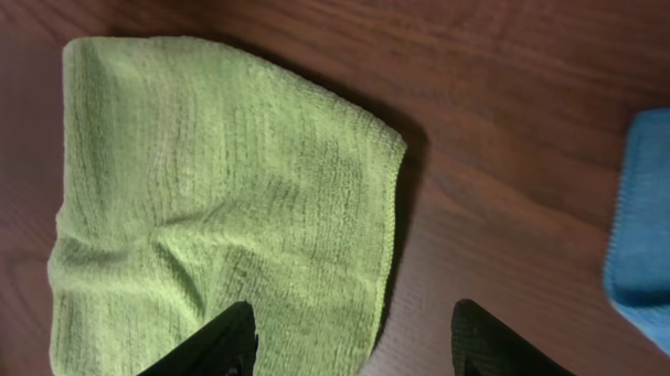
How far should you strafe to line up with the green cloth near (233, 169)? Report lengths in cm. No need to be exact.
About 8 cm left, I think.
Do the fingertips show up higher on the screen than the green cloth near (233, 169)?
No.
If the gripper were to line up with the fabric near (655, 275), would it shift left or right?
Looks like right.
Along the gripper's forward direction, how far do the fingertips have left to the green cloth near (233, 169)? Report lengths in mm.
Approximately 154 mm.
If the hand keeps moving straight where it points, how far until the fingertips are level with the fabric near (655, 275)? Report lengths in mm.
About 56 mm.
